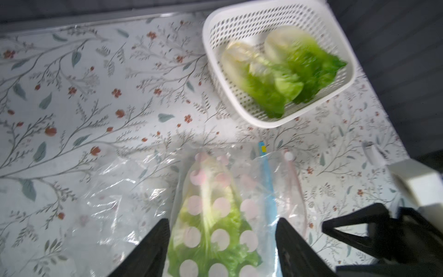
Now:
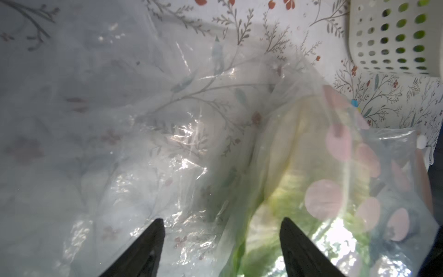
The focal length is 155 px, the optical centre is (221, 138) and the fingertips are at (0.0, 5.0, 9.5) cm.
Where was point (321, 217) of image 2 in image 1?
[195, 214]
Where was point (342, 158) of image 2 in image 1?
[199, 183]
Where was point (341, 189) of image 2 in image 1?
[201, 197]
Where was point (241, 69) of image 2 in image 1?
[171, 157]
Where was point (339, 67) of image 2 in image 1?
[236, 130]
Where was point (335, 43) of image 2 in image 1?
[227, 121]
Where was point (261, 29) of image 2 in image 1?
[177, 136]
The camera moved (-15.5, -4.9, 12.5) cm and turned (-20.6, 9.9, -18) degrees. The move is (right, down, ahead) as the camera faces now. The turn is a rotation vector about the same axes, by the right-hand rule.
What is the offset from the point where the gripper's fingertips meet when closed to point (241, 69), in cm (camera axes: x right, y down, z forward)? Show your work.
Match in image 1: (171, 157)
Lens distortion: small
With the camera's turn undone = (171, 157) rotated by (20.6, -9.9, 18) degrees = (142, 77)
Disparity in x = 142 - 241 = -99 px
Pixels from centre = 142 - 221 = -79 px
Depth = (focal length * move right - pixels from centre * move ahead) / disparity = (155 * (-15.5) - (-79) * 12.5) / (-99) = (-2402.5 - (-987.5)) / (-99) = -1415 / (-99) = 14.3 cm
Right of the camera ~ 1.8 cm
Down from the camera ~ -5.9 cm
Offset = (right, down, depth) - fingertips = (1.8, -5.9, 14.3) - (0.0, 5.0, 9.5) = (1.8, -10.9, 4.8) cm
Between the fingers? no
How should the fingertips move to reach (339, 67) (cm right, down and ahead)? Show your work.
Match in image 1: (236, 130)
Lens distortion: small
With the camera's turn undone = (236, 130) rotated by (20.6, -9.9, 18) degrees = (221, 73)
Disparity in x = 221 - 339 = -118 px
Pixels from centre = 221 - 221 = 0 px
Depth = (focal length * move right - pixels from centre * move ahead) / disparity = (155 * (-15.5) - 0 * 12.5) / (-118) = (-2402.5 - 0) / (-118) = -2402.5 / (-118) = 20.4 cm
Right of the camera ~ 15.5 cm
Down from the camera ~ -8.6 cm
Offset = (right, down, depth) - fingertips = (15.5, -8.6, 20.4) - (0.0, 5.0, 9.5) = (15.5, -13.6, 10.9) cm
Between the fingers? no
